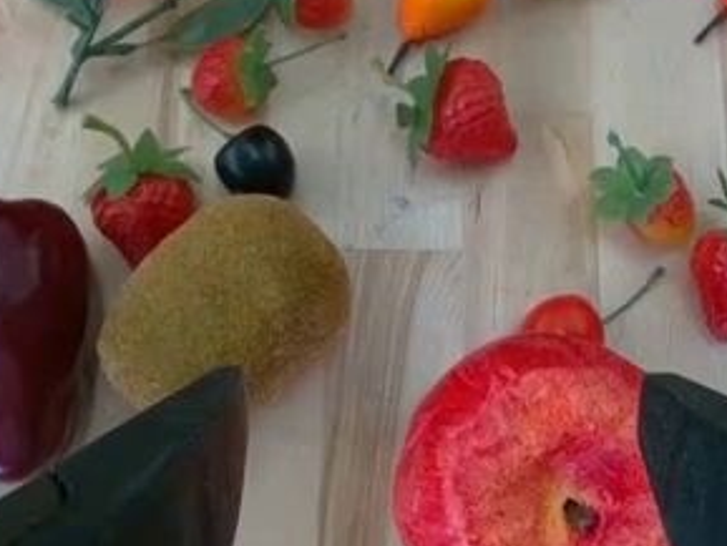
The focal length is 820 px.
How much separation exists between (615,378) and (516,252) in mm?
81

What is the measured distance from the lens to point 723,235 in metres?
0.240

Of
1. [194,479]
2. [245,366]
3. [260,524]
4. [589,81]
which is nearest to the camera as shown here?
[194,479]

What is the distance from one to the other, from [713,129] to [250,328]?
0.546ft

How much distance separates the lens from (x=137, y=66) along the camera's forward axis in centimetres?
28.2

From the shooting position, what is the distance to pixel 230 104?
267mm

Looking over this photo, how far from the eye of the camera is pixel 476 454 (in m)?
0.187

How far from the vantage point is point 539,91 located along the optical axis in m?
0.272

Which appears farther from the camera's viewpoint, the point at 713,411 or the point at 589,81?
the point at 589,81

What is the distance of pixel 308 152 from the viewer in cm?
27.3

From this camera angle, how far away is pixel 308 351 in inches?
8.85

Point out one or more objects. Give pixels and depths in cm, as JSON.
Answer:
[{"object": "magenta-red fruit", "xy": [539, 486], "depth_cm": 18.5}]

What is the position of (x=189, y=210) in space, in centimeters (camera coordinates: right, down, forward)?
(-5.4, -2.0, 25.4)

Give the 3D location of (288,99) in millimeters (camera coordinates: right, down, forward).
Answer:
(-26, -59, 277)

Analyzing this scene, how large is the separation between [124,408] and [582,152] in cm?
16.8

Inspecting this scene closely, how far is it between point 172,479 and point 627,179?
0.205m

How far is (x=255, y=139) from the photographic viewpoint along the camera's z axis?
0.835ft

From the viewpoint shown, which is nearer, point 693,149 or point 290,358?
point 290,358
